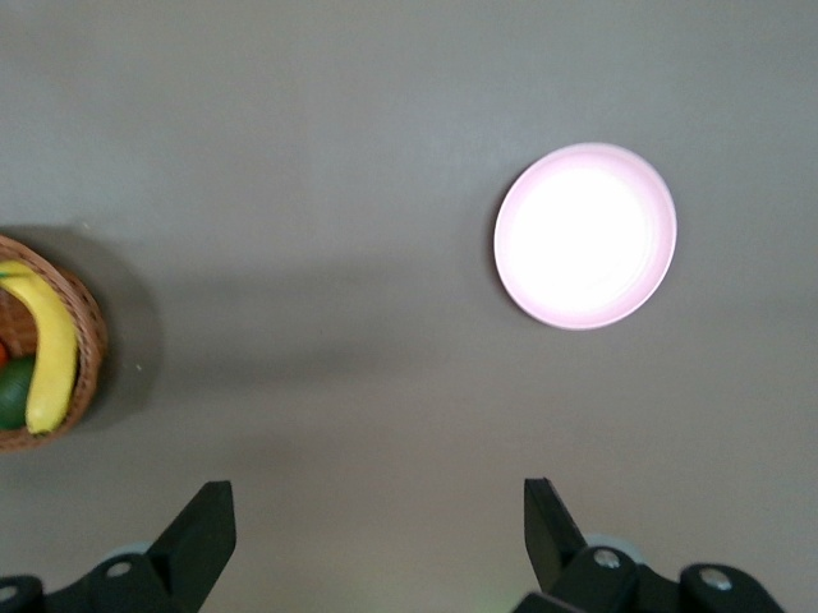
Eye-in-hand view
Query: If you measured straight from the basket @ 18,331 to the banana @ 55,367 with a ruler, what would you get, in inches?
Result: about 3.5 inches
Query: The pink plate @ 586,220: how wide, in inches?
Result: about 7.9 inches
